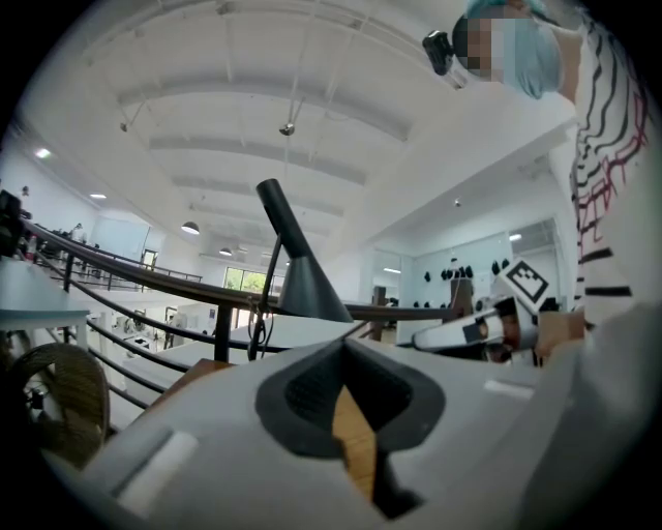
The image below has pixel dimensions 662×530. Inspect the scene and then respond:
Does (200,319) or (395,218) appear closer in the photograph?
(395,218)

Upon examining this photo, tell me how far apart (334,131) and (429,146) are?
1.802m

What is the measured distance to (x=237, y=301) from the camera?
63.8 centimetres

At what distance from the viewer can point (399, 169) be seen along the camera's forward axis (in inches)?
103.85

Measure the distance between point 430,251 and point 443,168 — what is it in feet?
9.515

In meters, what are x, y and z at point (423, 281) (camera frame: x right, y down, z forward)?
(2.598, 0.556, 4.393)

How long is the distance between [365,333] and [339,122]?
4040mm

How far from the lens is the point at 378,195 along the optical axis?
330.6 cm

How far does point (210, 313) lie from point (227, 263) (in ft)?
8.063

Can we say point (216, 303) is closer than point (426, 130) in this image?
Yes

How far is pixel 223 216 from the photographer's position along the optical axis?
4911 millimetres

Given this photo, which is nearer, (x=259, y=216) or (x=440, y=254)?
(x=440, y=254)

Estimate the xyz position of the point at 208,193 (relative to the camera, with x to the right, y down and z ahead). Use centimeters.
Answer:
(-422.2, -227.6, 397.6)

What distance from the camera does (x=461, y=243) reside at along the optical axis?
3228 millimetres

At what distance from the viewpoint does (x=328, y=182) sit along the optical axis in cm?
396.5

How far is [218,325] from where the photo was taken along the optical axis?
1.946ft

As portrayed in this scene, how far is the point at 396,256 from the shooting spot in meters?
5.119
